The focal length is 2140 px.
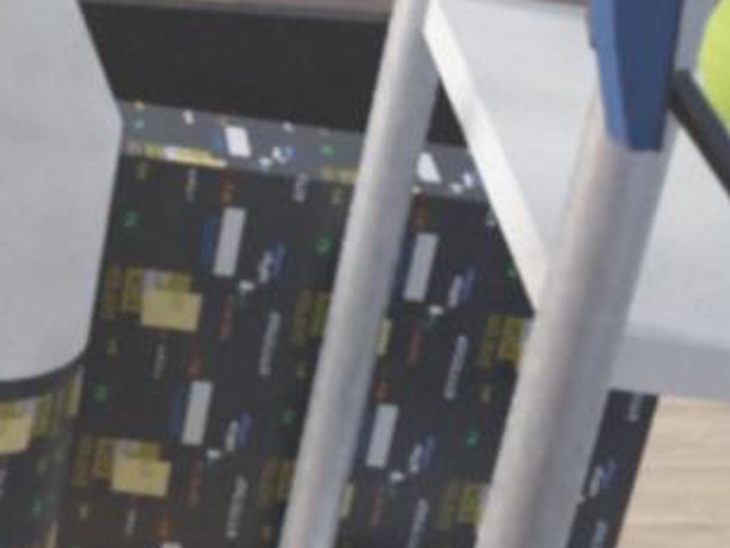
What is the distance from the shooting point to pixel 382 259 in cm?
81.3

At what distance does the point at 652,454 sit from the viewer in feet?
3.552

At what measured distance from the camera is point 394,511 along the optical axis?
89.1cm

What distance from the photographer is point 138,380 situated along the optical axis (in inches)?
33.50

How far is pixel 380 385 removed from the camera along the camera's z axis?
0.865m

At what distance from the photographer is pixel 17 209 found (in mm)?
661

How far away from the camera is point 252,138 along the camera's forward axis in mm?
850
